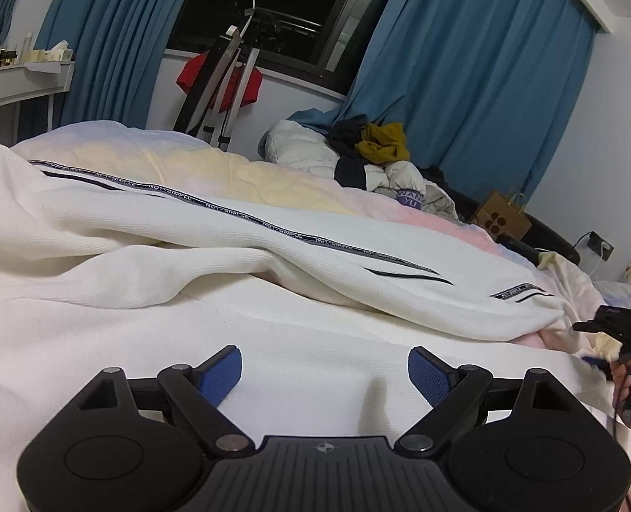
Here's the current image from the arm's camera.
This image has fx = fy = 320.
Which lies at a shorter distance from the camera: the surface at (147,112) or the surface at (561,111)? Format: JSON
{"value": "surface at (147,112)"}
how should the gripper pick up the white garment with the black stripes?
Pinch a raised fold and lift slowly.
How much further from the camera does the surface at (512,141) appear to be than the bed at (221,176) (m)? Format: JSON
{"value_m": 1.27}
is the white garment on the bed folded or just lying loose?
It's lying loose and rumpled, not neatly folded.
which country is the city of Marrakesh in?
Morocco
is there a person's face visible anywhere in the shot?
No, no face visible.
